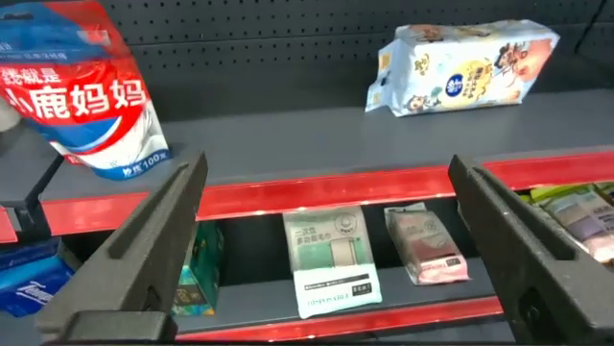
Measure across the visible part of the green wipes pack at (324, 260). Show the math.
Actual size ≈ 17.2 cm
Edge pixels: (292, 266), (371, 253)
Size in pixels = √((371 - 292)² + (266 - 253)²) = 80 px
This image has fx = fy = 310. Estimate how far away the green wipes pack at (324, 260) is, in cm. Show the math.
Distance from the camera = focal length · actual size / size in pixels = 310 · 17.2 / 80 = 66.7 cm
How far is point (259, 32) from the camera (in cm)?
54.4
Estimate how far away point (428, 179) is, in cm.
37.1
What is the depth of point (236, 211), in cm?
36.8
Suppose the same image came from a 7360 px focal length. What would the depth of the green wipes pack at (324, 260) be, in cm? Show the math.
Distance from the camera = focal length · actual size / size in pixels = 7360 · 17.2 / 80 = 1582.4 cm
